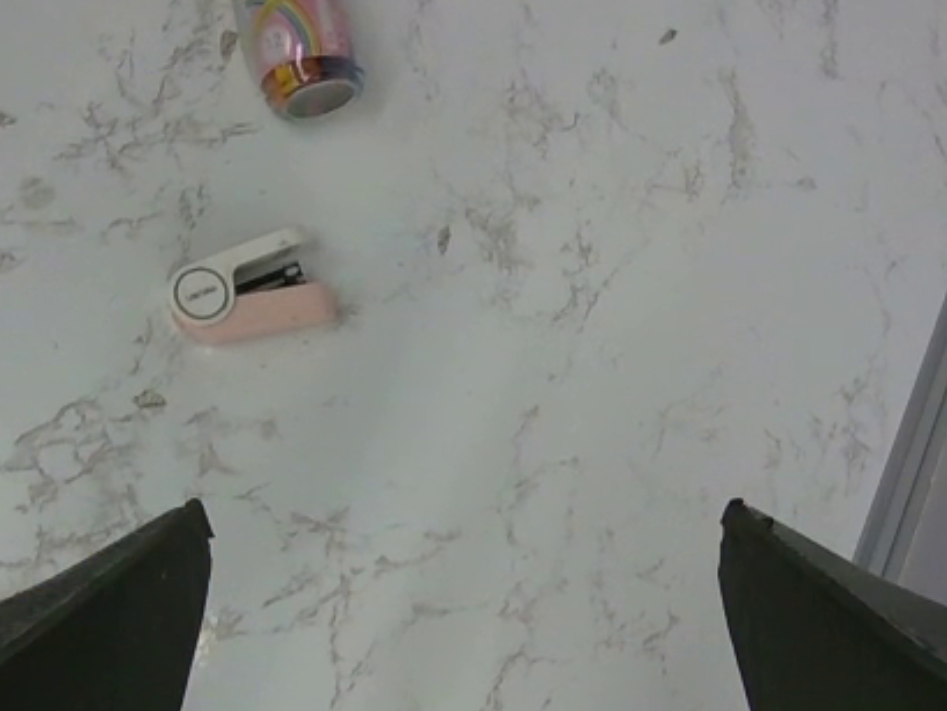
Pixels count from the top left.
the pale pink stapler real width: 0.036 m
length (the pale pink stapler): 0.055 m
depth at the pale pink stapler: 0.373 m
